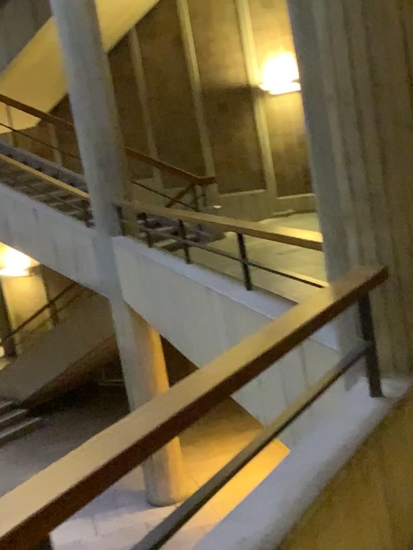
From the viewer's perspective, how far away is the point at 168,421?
6.33ft

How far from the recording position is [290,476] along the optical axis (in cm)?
259

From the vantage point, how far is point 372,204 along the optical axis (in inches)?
129

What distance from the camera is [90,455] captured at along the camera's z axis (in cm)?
170

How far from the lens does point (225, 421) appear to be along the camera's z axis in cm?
232

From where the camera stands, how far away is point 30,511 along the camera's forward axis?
150cm

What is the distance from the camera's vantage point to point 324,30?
10.6 feet

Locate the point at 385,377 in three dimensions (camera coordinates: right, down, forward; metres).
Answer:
(0.65, 0.37, 3.31)

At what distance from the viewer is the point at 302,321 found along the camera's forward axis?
2545 millimetres

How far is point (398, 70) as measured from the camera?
10.5 feet
